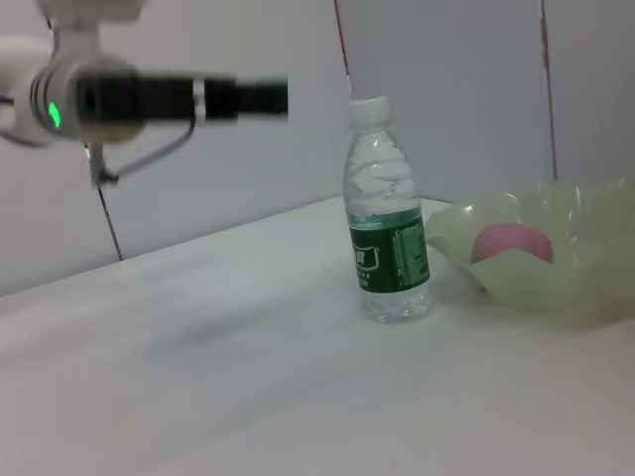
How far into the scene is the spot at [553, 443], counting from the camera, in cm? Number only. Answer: 31.7
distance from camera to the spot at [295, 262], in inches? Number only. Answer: 27.2
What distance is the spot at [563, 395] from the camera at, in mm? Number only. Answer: 357
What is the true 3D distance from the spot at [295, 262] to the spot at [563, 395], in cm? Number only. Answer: 38.3
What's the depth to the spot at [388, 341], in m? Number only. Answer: 0.461
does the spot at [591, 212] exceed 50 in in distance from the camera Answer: No.
